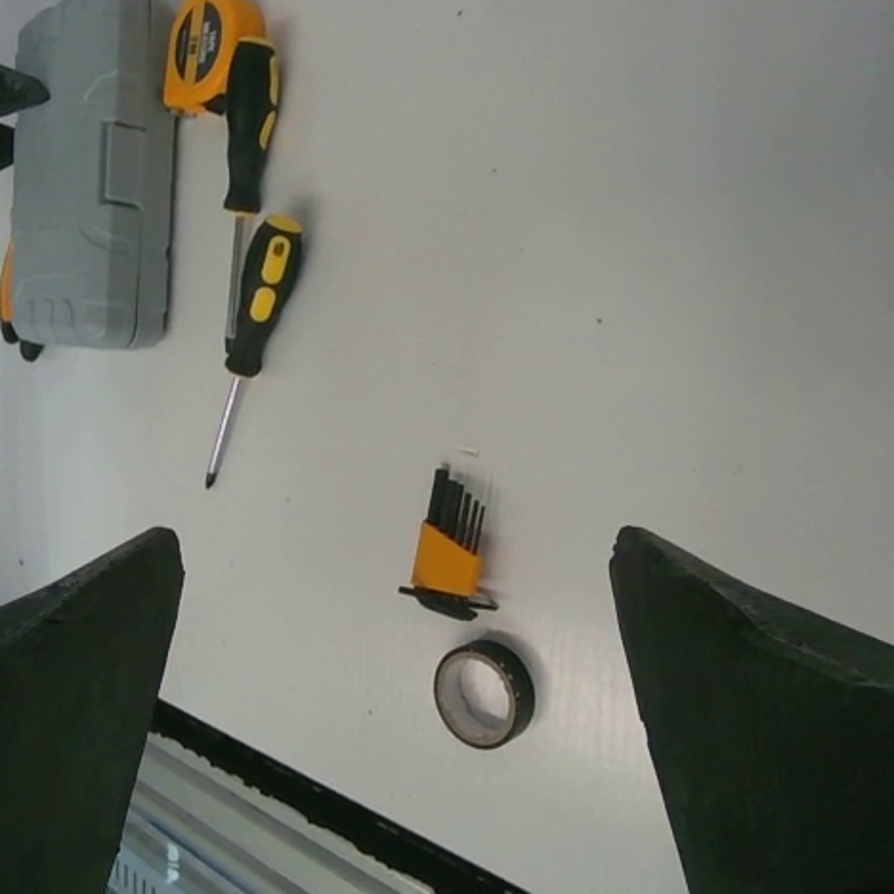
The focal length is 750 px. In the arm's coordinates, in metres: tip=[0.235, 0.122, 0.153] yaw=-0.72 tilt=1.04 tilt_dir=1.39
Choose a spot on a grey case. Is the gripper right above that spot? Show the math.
Grey case: pixel (94, 149)
Where the gripper would land: (666, 485)
Gap right in the image ≈ -0.300 m
Gap up in the image ≈ 0.168 m
Image right, in the arm's axes = (cos(yaw), sin(yaw)) = (cos(-0.72), sin(-0.72)) = (0.752, -0.659)
Image up, in the arm's axes = (-sin(yaw), cos(yaw)) = (0.659, 0.752)
Move = gap right × image right + gap up × image up = -0.300 × (0.752, -0.659) + 0.168 × (0.659, 0.752) = (-0.115, 0.324) m
Target = tip + move = (0.235, 0.122) + (-0.115, 0.324) = (0.120, 0.446) m
Length of the move = √((-0.115)² + 0.324²) = 0.344 m
Lined up (within 0.02 m)? 0.344 ≥ 0.02, so no
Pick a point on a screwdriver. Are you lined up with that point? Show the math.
Screwdriver: pixel (276, 251)
Where the gripper would land: (666, 485)
Gap right in the image ≈ -0.182 m
Gap up in the image ≈ 0.101 m
Image right, in the arm's axes = (cos(yaw), sin(yaw)) = (cos(-0.72), sin(-0.72)) = (0.752, -0.659)
Image up, in the arm's axes = (-sin(yaw), cos(yaw)) = (0.659, 0.752)
Move = gap right × image right + gap up × image up = -0.182 × (0.752, -0.659) + 0.101 × (0.659, 0.752) = (-0.070, 0.196) m
Target = tip + move = (0.235, 0.122) + (-0.070, 0.196) = (0.165, 0.318) m
Length of the move = √((-0.070)² + 0.196²) = 0.208 m
Lined up (within 0.02 m)? 0.208 ≥ 0.02, so no
